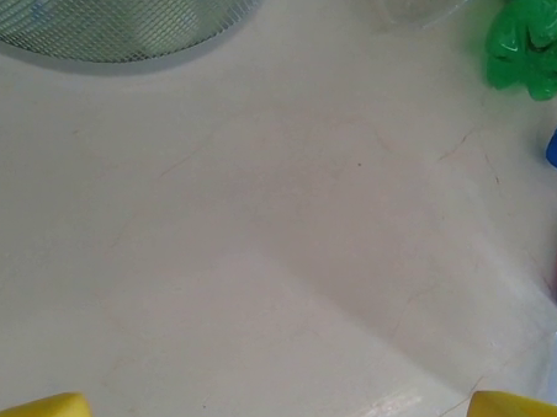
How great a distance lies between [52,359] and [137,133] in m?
0.114

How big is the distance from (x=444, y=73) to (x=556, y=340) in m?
0.184

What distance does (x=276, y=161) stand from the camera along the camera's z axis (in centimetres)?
26.4

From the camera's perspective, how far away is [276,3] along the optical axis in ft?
0.928

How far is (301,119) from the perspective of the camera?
0.273 m

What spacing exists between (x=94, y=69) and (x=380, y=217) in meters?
0.170

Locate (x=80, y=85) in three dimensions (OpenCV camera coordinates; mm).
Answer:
(-96, -60, 237)

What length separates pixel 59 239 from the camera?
0.220 meters

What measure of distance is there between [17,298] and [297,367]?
0.448ft

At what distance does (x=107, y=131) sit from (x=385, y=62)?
0.169 metres

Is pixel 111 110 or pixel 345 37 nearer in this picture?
pixel 111 110

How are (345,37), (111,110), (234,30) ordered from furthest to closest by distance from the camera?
(345,37)
(234,30)
(111,110)

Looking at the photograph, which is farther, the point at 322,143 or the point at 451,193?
the point at 451,193

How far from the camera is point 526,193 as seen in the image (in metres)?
0.318

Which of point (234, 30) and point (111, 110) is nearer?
point (111, 110)

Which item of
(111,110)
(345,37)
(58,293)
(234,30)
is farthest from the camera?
(345,37)

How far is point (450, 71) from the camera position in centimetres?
31.5

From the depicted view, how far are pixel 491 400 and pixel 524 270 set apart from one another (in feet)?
0.823

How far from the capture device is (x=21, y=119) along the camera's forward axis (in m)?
0.225

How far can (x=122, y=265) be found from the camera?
227 millimetres

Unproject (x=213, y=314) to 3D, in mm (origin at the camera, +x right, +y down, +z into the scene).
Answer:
(-32, 52, 236)

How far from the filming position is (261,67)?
0.272 metres

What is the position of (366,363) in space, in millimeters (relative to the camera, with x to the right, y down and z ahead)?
(48, 84, 258)
